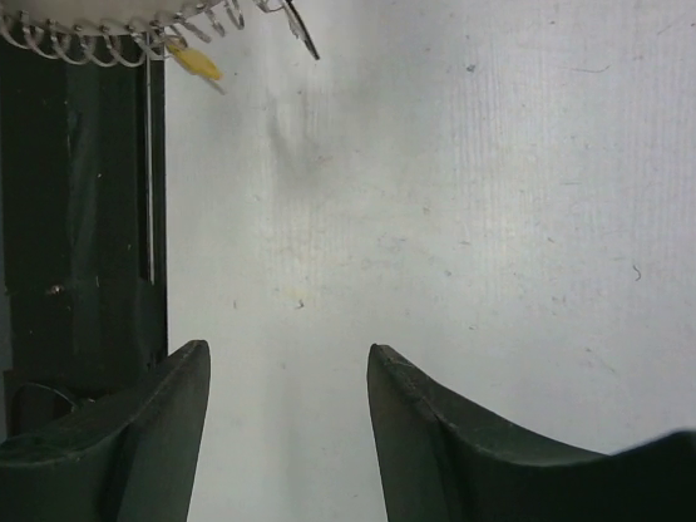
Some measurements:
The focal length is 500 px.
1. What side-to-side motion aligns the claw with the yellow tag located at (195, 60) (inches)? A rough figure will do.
For the yellow tag located at (195, 60): 3 in to the left.
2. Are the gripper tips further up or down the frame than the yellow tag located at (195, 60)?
In the frame, the gripper tips appear further down.
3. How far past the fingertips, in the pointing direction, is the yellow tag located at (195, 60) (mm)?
289 mm more.
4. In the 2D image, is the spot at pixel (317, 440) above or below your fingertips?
In the 2D image, the spot at pixel (317, 440) is below the fingertips.
